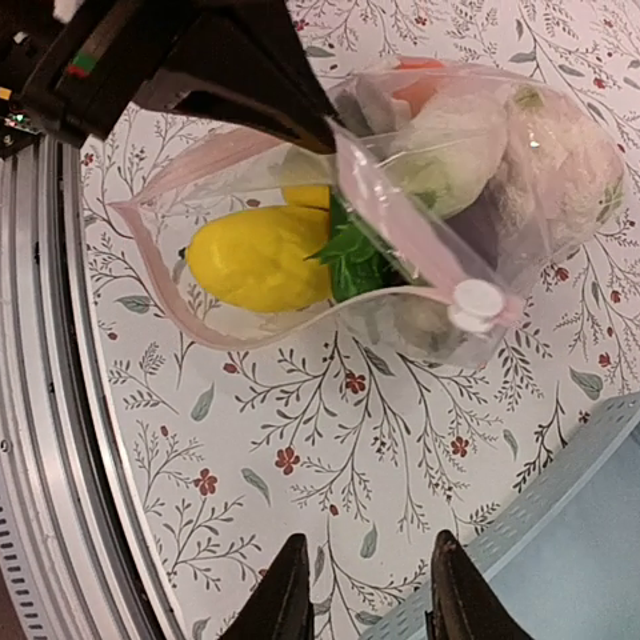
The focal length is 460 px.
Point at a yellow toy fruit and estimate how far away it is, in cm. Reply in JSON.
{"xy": [247, 259], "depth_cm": 22.9}
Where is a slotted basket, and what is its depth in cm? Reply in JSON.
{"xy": [626, 543], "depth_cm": 29.1}
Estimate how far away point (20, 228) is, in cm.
34.4
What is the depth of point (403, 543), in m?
0.29
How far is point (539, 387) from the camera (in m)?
0.32
